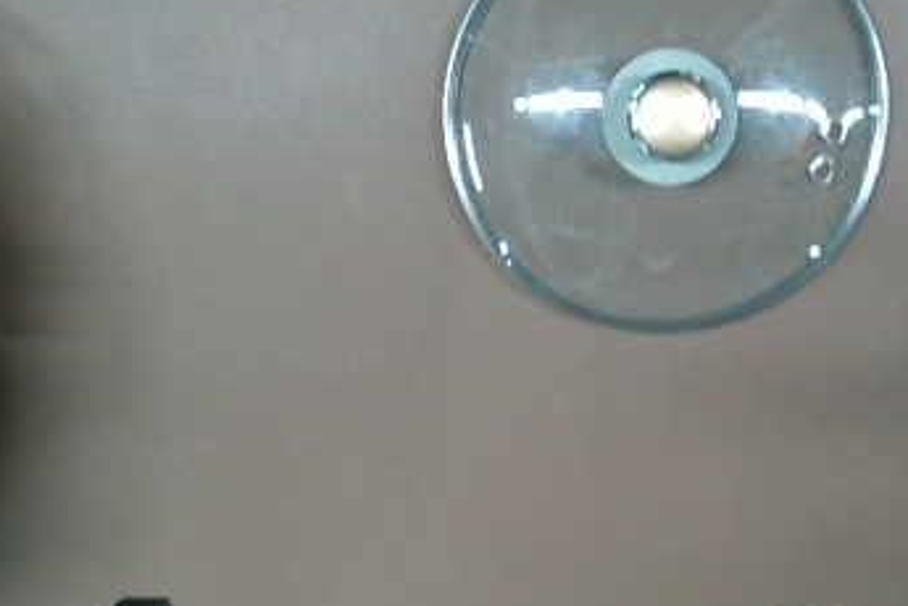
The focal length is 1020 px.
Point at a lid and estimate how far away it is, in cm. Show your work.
Location: (669, 82)
Edges: (446, 109), (885, 109)
Size in the image = 885 - 446 = 439 px
Physical size ≈ 24.1 cm
Depth = focal length × physical size / size in the image = 1020 × 24.1 / 439 = 56.0 cm
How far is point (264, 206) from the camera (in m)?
0.584
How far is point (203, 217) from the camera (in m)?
0.587
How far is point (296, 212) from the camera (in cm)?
58.3
